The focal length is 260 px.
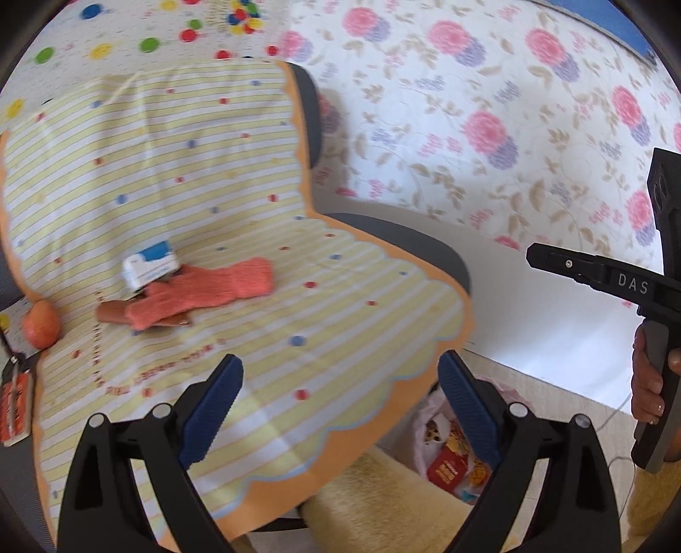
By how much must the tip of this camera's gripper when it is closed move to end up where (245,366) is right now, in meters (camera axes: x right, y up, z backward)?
(-0.083, -0.035, -0.082)

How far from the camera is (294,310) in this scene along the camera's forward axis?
286 millimetres

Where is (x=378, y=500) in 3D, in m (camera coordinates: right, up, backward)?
(0.041, -0.227, -0.209)

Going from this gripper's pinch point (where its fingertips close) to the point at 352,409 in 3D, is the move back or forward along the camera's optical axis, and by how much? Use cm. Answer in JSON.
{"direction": "forward", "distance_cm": 7.2}

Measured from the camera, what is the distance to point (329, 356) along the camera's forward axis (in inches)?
9.28

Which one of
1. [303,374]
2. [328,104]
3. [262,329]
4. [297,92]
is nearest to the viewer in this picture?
[303,374]

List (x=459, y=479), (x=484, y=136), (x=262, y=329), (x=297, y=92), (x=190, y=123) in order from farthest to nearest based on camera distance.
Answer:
(x=484, y=136), (x=297, y=92), (x=459, y=479), (x=190, y=123), (x=262, y=329)

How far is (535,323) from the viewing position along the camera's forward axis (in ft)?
2.108

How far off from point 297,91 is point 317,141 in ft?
0.389

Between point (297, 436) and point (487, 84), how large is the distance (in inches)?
29.48

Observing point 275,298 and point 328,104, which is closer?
point 275,298

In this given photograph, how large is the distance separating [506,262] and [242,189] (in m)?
0.671

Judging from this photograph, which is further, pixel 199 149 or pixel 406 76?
pixel 406 76

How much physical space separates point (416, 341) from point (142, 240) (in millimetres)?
405

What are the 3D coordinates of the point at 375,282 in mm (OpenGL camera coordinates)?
(46, 6, -337)

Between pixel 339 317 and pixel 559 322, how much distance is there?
0.746 m

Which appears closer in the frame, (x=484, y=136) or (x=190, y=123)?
(x=190, y=123)

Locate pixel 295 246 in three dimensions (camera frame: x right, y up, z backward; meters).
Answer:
(-0.071, 0.065, -0.417)

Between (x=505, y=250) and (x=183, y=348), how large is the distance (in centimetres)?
73.5

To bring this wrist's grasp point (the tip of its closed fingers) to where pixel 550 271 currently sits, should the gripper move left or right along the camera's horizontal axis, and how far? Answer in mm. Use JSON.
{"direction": "right", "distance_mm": 151}

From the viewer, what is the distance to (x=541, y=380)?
0.709 metres

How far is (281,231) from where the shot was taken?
46.7 cm

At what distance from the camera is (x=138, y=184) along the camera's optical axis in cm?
27.0

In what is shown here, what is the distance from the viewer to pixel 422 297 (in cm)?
31.4

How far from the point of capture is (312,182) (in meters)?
0.822

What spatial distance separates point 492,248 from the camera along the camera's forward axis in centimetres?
62.6

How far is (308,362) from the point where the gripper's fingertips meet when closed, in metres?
0.106
